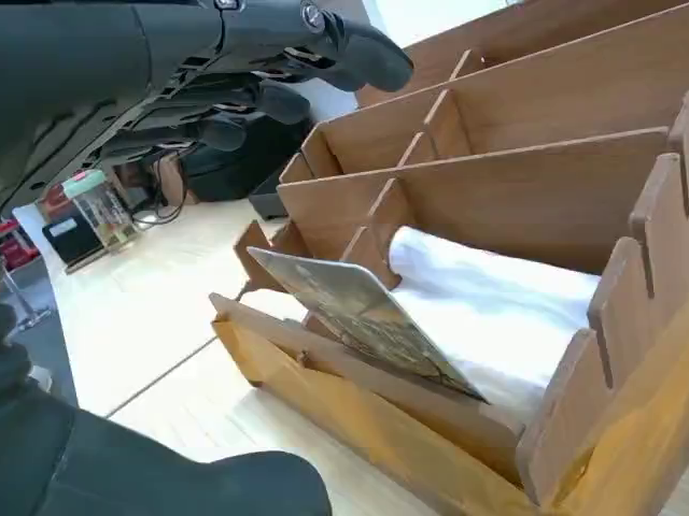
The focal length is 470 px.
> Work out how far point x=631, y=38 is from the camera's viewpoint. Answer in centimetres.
16.0
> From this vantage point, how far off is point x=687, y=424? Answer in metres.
0.146
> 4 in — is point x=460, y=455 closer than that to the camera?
No.
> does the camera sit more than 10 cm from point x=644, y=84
Yes.
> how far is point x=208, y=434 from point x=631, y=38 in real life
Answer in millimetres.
273
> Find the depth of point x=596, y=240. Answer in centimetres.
15.7
